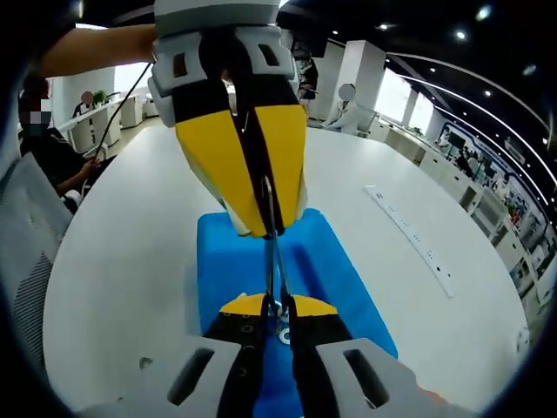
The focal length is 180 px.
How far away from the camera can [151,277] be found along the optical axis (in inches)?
5.78

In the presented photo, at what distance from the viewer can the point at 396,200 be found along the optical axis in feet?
1.191

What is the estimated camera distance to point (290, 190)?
0.065 meters

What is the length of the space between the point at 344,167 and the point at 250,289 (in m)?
0.380

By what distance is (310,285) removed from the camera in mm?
177

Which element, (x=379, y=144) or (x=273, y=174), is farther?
(x=379, y=144)

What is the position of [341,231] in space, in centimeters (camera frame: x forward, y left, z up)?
(25.2, -8.8, -2.6)

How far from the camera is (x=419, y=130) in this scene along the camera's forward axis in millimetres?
3670

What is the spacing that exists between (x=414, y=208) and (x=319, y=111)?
168.23 inches

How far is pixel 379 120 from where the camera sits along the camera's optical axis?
2.608 metres

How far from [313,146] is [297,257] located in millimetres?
404

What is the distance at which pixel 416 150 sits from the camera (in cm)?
234.0

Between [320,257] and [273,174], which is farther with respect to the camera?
[320,257]

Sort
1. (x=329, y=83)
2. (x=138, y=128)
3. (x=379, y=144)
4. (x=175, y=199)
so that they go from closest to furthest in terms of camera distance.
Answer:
1. (x=175, y=199)
2. (x=379, y=144)
3. (x=138, y=128)
4. (x=329, y=83)

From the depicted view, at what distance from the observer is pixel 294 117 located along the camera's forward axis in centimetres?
6.6

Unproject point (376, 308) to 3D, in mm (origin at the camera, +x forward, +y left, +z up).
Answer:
(111, -72, -72)

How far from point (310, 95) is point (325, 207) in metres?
2.359
